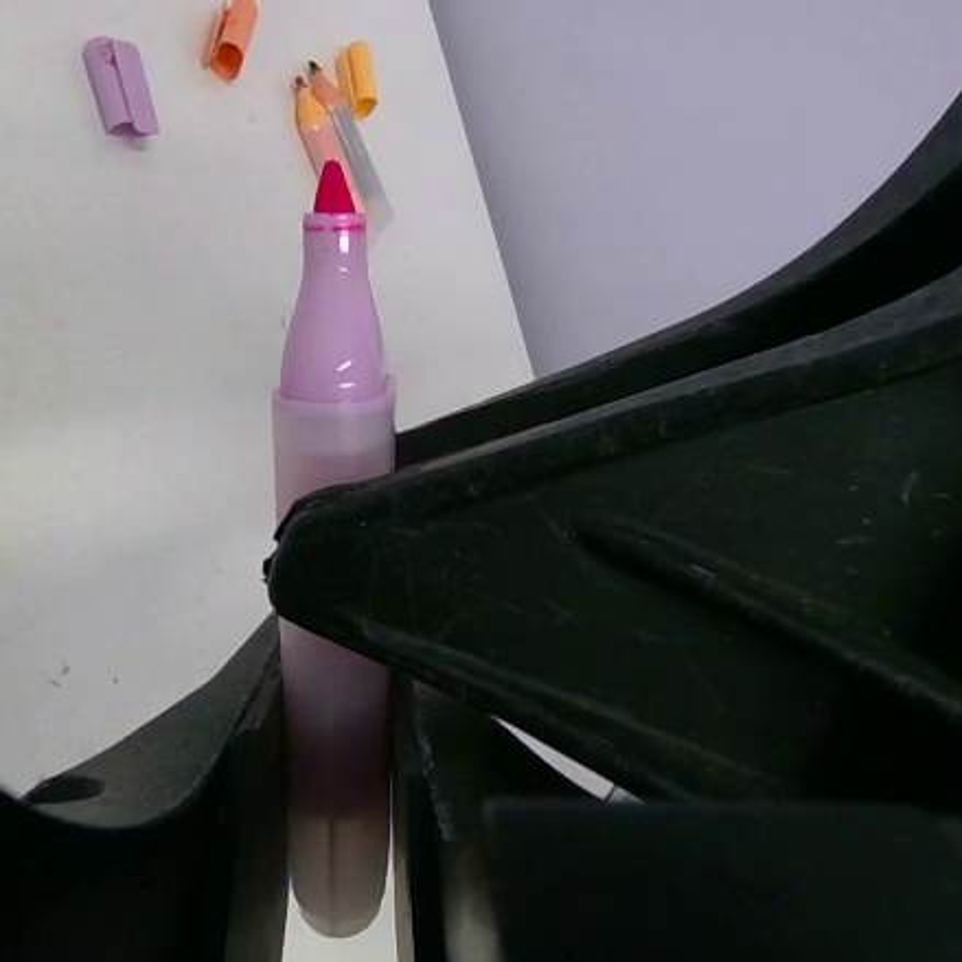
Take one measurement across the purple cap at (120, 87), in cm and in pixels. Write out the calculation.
Real size ≈ 2.3 cm
Edge pixels: (95, 94), (146, 80)
Apparent size = √((146 − 95)² + (94 − 80)²) = 53 px
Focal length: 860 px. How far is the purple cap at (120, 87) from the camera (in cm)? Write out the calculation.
Distance = focal length × real size ÷ apparent size = 860 × 2.3 ÷ 53 = 37.3 cm
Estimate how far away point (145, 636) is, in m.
0.354
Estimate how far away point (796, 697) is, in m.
0.091
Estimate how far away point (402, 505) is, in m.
0.093
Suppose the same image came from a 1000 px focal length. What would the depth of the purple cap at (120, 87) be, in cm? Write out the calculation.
Distance = focal length × real size ÷ apparent size = 1000 × 2.3 ÷ 53 = 43.4 cm
